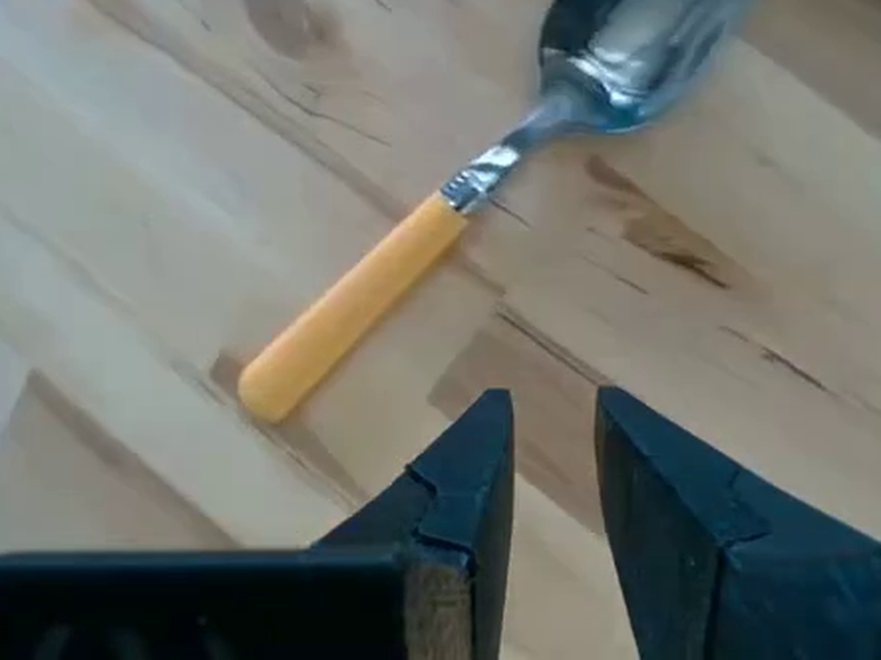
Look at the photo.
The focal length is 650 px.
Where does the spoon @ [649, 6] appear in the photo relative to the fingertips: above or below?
above
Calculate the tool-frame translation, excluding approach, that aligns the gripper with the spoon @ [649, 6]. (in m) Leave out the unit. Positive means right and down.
[0.025, -0.068]
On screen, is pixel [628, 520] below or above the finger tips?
below
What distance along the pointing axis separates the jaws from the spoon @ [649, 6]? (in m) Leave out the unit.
0.074
